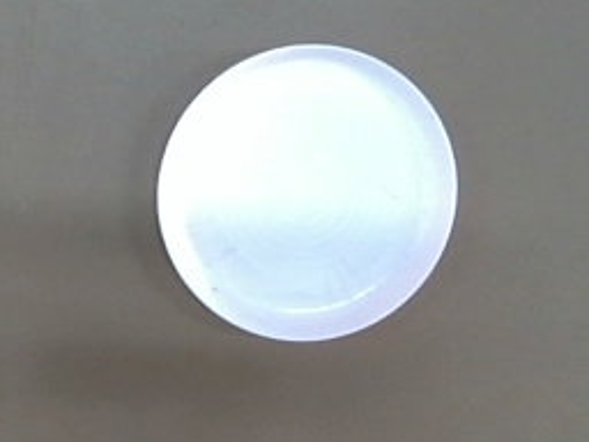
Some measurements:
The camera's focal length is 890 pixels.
> More than 0.1 meters wide: is that true of the white plate?
yes
